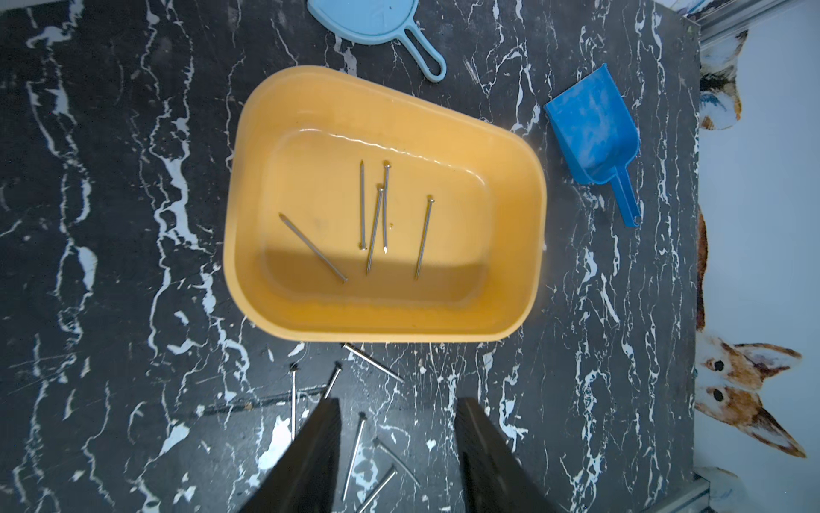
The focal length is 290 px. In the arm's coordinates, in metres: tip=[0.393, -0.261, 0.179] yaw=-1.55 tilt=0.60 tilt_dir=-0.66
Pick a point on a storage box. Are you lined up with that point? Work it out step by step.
Storage box: at (248, 178)
Spot straight below the gripper: (340, 330)
Error right in the picture ≈ -0.054 m
Error up in the picture ≈ 0.093 m
Picture right, in the arm's axes = (cos(yaw), sin(yaw)) = (cos(-1.55), sin(-1.55)) = (0.021, -1.000)
Picture up, in the arm's axes = (-sin(yaw), cos(yaw)) = (1.000, 0.021)
Move = error right × picture right + error up × picture up = -0.054 × (0.021, -1.000) + 0.093 × (1.000, 0.021) = (0.092, 0.056) m
Goal = tip + move = (0.393, -0.261) + (0.092, 0.056) = (0.485, -0.205) m
Length of the move = √(0.092² + 0.056²) = 0.108 m
Lined up (within 0.02 m)? 0.108 ≥ 0.02, so no
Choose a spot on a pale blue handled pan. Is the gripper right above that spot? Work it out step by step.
Pale blue handled pan: at (367, 17)
Spot straight below the gripper: (340, 330)
Error right in the picture ≈ 0.036 m
Error up in the picture ≈ 0.238 m
Picture right, in the arm's axes = (cos(yaw), sin(yaw)) = (cos(-1.55), sin(-1.55)) = (0.021, -1.000)
Picture up, in the arm's axes = (-sin(yaw), cos(yaw)) = (1.000, 0.021)
Move = error right × picture right + error up × picture up = 0.036 × (0.021, -1.000) + 0.238 × (1.000, 0.021) = (0.239, -0.031) m
Goal = tip + move = (0.393, -0.261) + (0.239, -0.031) = (0.632, -0.292) m
Length of the move = √(0.239² + (-0.031)²) = 0.241 m
Lined up (within 0.02 m)? 0.241 ≥ 0.02, so no
